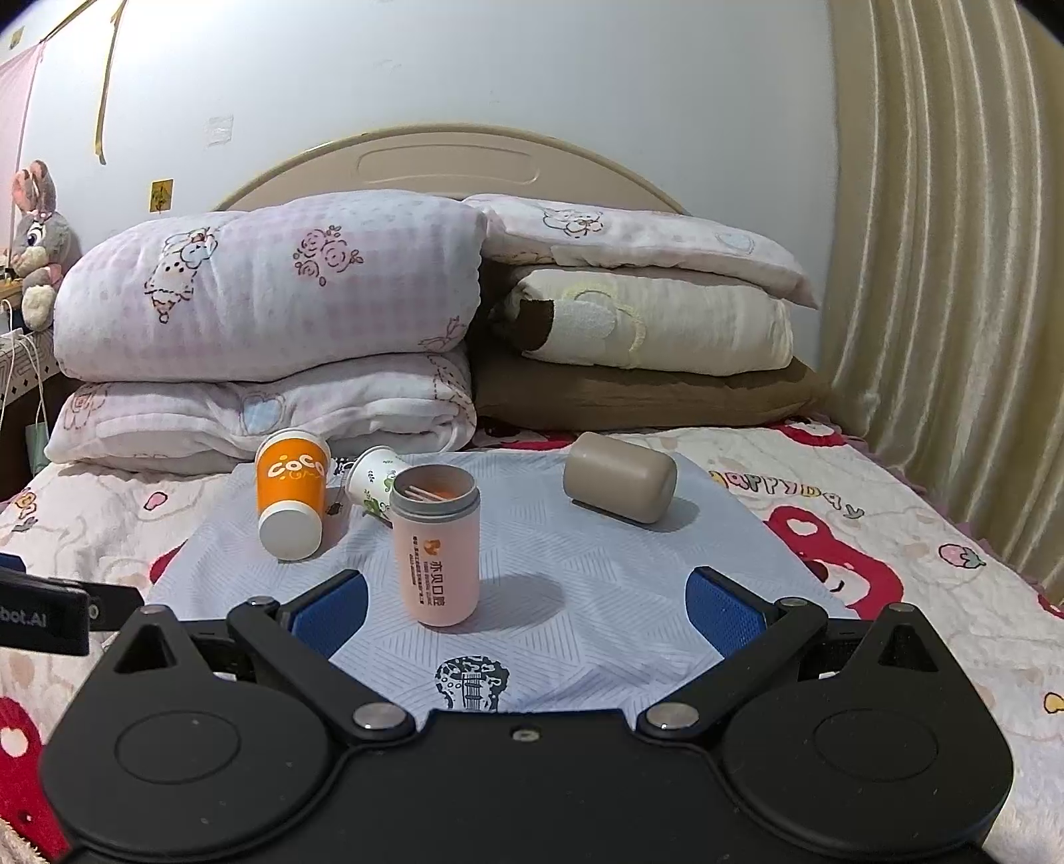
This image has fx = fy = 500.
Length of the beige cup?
11.6 cm
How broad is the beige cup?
7.8 cm
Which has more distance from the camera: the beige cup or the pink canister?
the beige cup
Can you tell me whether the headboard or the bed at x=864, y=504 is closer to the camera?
the bed
